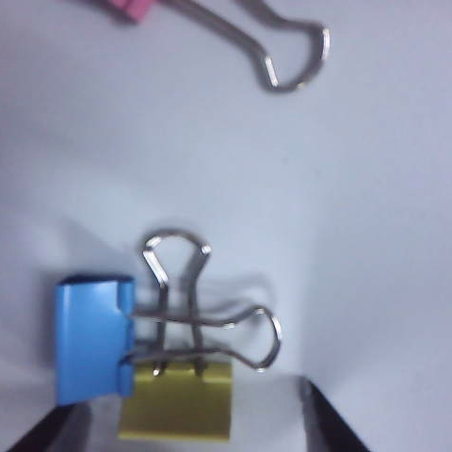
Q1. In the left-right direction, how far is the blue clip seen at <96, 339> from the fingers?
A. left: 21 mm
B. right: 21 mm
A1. A

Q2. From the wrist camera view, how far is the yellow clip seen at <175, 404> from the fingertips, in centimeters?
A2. 0.5 cm

